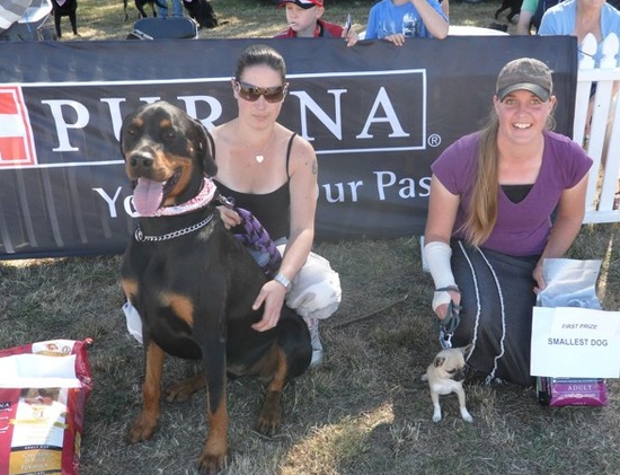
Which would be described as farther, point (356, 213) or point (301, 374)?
point (356, 213)

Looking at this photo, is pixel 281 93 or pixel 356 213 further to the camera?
pixel 356 213

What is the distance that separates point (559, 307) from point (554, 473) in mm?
662

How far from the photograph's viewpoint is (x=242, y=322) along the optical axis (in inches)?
103

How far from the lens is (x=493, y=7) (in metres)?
12.7

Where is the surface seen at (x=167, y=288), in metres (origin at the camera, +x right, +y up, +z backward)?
(-0.52, -0.19, -2.35)

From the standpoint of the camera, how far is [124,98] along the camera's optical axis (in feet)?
12.4

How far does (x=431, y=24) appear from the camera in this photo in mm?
3864

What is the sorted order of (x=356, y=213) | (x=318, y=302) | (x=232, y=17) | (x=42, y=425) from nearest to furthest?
1. (x=42, y=425)
2. (x=318, y=302)
3. (x=356, y=213)
4. (x=232, y=17)

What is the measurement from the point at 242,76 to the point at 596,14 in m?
2.67

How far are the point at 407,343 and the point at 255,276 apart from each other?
3.48ft

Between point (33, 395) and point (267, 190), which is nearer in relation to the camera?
point (33, 395)

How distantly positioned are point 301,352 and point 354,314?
90 cm

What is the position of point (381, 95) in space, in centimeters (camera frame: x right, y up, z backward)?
(44, 86, -391)

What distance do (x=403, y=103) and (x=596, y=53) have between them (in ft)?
4.13

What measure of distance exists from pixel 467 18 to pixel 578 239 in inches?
324

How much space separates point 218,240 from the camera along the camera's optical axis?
8.10 ft

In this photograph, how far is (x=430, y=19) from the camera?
3.86 metres

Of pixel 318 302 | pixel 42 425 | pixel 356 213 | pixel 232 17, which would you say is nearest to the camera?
pixel 42 425

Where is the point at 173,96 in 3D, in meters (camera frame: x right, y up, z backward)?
(-0.82, 0.84, -3.81)

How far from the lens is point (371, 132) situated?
4009mm

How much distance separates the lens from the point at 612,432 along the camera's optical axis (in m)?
2.71

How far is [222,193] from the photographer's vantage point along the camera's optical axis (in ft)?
9.72
